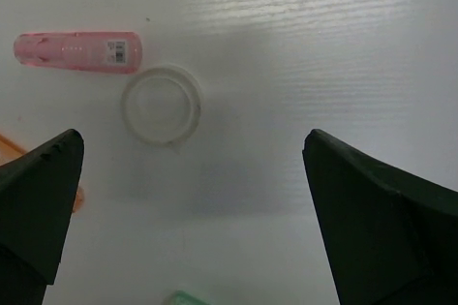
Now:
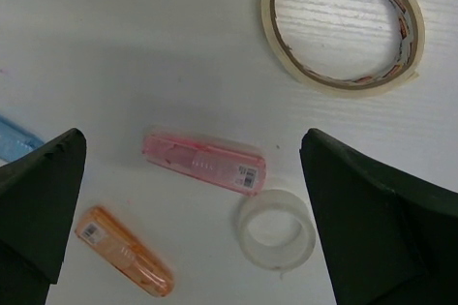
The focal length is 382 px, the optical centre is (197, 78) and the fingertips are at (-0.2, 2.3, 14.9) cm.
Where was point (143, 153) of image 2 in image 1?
[16, 57]
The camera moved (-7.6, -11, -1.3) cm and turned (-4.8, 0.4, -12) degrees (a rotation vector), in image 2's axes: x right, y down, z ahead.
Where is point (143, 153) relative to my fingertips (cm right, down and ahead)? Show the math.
Same point in image 1: (16, 57)
Lens distortion: small
Corrected for the turn = (16, 57) rotated by (4.8, -0.4, 12) degrees = (22, -13)
Shift in y = -13 - 153 = -166 px
Pixels from centre = -13 - 78 = -91 px
Depth = (focal length × move down - pixels from centre × move ahead) / shift = (382 × (-11) - (-91) × (-1.3)) / (-166) = (-4202 - 118.3) / (-166) = -4320.3 / (-166) = 26.0 cm
Right of the camera = (x - centre x) × depth / focal length = (143 - 197) × 26.0 / 382 = -3.7 cm
Down from the camera = (y - centre y) × depth / focal length = (153 - 78) × 26.0 / 382 = 5.1 cm
From the fingertips = (right, down, depth) - fingertips = (-3.7, 5.1, 26.0) - (-0.2, 2.3, 14.9) = (-3.5, 2.8, 11.1) cm
Would closing now pinch that exact spot? no
